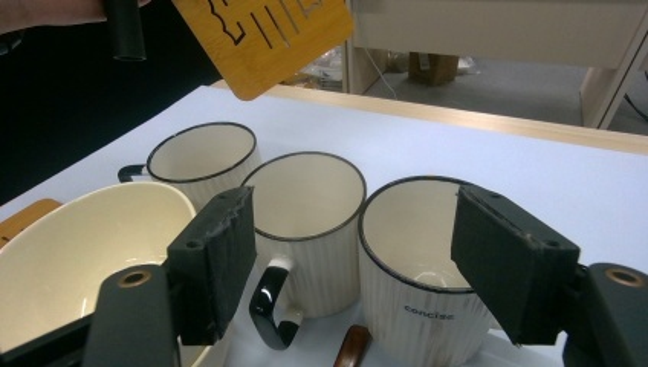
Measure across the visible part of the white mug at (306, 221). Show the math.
Physical size ~ 12.1 cm
Edge pixels: (303, 152), (311, 317)
Apparent size = sqrt((311 - 303)**2 + (317 - 152)**2) = 165 px
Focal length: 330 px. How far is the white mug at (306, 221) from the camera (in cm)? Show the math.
Distance from the camera = focal length * physical size / apparent size = 330 * 12.1 / 165 = 24.2 cm
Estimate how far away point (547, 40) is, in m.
1.359
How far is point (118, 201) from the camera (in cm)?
21.2
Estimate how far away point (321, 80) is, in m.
2.082
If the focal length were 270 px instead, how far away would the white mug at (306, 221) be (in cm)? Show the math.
Distance from the camera = focal length * physical size / apparent size = 270 * 12.1 / 165 = 19.8 cm
